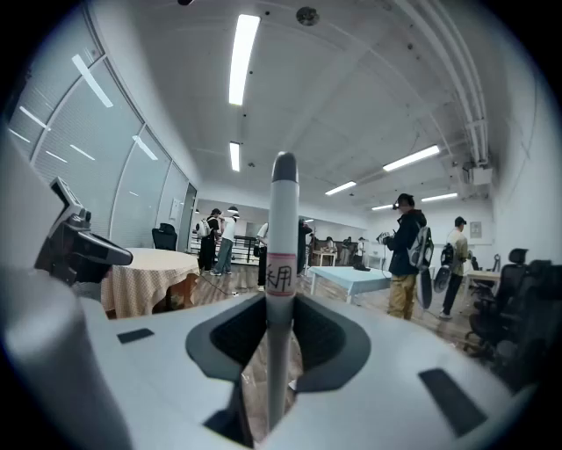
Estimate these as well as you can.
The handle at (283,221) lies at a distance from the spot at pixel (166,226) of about 8.1 ft.
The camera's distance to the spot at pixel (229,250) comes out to 10.3 ft.
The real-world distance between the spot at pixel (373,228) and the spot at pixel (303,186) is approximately 13.5 ft.
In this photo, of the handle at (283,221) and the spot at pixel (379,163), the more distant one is the spot at pixel (379,163).
